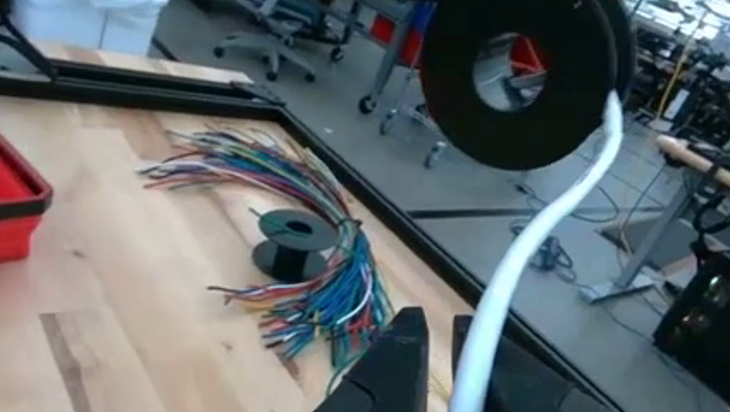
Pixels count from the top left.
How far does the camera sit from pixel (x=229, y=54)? approx. 3.66 metres
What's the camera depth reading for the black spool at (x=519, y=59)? approx. 0.20 metres
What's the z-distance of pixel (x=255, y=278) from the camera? approx. 0.46 metres
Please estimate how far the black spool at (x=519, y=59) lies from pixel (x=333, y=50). approx. 4.63 metres
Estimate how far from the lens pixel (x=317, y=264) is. approx. 0.50 metres
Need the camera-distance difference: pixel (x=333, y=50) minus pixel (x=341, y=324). approx. 4.23 metres
